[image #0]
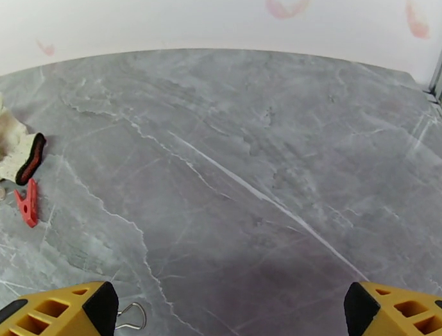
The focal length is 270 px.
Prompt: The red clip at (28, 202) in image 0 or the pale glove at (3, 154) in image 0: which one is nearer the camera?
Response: the red clip

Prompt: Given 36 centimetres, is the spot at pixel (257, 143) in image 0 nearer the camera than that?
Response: yes

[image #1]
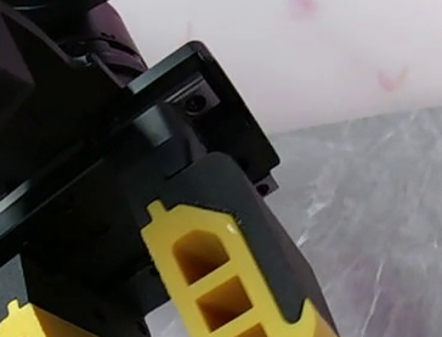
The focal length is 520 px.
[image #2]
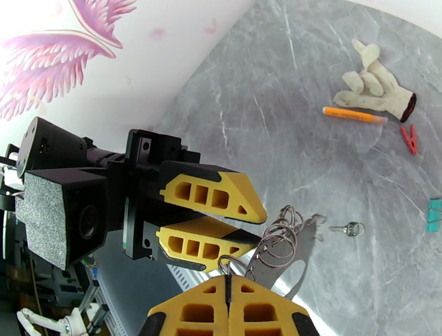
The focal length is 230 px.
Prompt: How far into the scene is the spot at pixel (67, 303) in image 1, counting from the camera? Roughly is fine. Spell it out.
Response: thirteen centimetres

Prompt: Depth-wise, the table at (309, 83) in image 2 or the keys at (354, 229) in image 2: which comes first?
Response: the keys

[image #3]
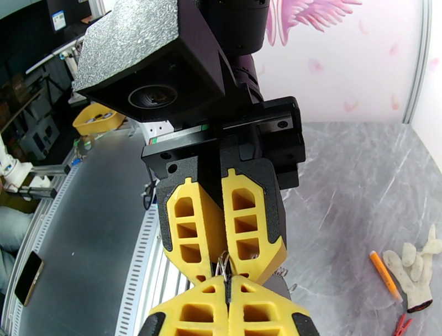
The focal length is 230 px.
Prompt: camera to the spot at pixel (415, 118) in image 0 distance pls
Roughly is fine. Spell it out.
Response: twenty-nine centimetres

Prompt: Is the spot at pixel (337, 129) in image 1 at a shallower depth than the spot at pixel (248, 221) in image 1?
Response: no

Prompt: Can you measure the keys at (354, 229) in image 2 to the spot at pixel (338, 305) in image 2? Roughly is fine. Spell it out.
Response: thirteen centimetres

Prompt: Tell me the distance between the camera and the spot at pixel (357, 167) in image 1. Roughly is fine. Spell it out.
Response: sixty-five centimetres

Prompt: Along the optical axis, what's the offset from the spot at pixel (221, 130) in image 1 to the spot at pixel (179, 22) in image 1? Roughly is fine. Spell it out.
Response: fifty-four centimetres

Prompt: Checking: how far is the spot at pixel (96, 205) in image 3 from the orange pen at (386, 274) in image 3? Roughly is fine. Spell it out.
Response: sixty-nine centimetres

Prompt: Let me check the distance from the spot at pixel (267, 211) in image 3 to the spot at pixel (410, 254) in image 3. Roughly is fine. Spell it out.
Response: forty-two centimetres

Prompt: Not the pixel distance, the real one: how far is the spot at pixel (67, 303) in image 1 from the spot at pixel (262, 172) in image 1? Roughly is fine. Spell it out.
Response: seven centimetres

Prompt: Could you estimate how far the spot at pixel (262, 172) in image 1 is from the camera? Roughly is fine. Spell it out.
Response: fifteen centimetres

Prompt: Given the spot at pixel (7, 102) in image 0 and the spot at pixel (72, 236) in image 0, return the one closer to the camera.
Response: the spot at pixel (72, 236) in image 0

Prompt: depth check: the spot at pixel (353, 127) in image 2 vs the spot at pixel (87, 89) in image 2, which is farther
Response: the spot at pixel (87, 89) in image 2

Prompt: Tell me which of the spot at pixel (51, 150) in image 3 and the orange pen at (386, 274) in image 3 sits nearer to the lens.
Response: the orange pen at (386, 274) in image 3

